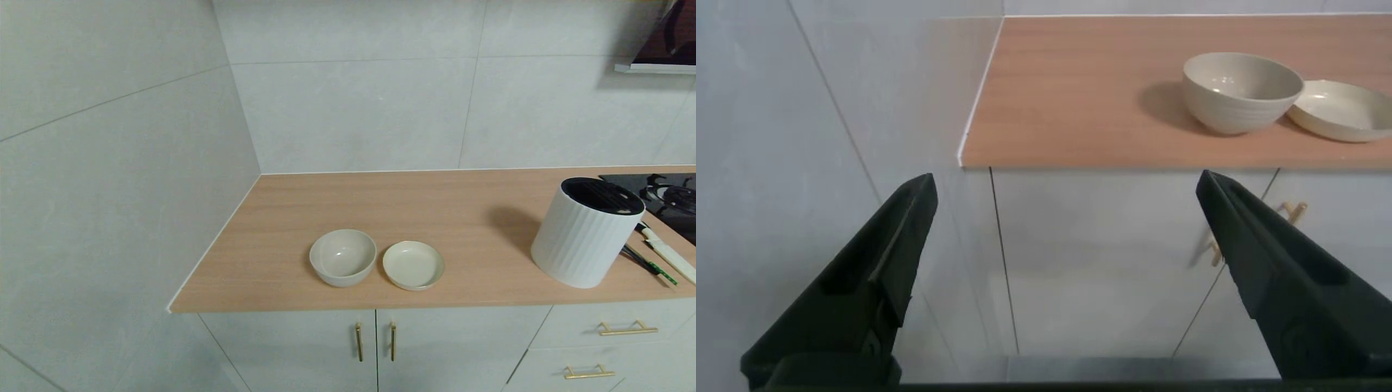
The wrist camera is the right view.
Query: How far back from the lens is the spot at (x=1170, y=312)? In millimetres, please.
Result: Close to 743mm.
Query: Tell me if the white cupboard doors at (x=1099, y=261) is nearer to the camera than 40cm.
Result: No
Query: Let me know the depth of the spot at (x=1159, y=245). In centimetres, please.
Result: The camera is 57.0cm from the spot at (x=1159, y=245).
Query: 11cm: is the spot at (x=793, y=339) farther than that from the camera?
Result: No
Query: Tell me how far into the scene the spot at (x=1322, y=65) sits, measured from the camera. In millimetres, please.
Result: Its depth is about 655mm.
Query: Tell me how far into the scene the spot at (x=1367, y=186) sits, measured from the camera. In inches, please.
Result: Roughly 18.6in.
